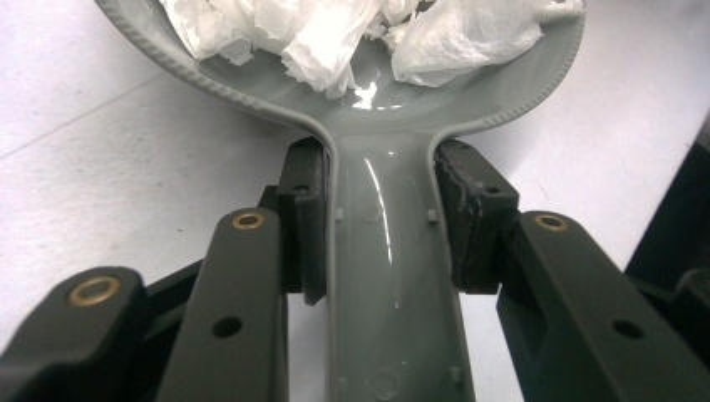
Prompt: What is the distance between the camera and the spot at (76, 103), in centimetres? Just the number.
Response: 13.7

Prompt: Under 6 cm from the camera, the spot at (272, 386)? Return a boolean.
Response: True

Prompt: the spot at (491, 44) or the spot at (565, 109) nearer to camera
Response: spot at (491, 44)

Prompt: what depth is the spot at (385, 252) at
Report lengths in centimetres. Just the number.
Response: 8.8

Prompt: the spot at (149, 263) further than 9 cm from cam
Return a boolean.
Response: True

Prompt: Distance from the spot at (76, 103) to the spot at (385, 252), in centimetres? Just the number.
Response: 13.3

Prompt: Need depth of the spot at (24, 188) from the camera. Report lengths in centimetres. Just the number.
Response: 12.2

